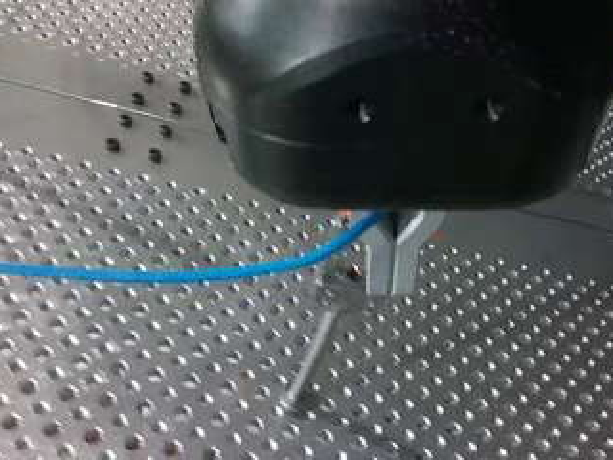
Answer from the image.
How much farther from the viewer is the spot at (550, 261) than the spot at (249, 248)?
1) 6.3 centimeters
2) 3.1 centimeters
1)

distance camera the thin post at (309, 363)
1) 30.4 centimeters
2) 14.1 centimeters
1)

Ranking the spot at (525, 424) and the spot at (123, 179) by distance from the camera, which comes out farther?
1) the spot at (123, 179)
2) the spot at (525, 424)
1)

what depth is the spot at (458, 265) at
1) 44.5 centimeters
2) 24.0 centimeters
1)

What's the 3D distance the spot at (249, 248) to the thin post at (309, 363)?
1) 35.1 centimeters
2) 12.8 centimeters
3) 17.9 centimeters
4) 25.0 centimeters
2)

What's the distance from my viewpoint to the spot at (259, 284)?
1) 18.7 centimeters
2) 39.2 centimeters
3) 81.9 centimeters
2)

